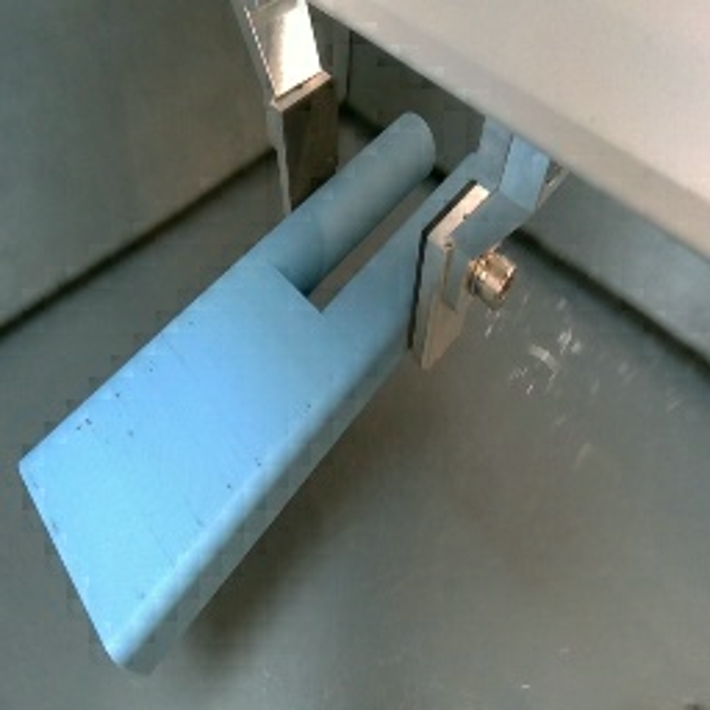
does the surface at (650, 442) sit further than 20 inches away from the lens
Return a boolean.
False
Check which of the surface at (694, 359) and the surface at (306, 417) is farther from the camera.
surface at (694, 359)
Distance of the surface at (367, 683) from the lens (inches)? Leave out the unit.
5.3
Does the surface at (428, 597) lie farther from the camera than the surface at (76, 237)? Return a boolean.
False
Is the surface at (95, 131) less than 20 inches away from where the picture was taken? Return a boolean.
True
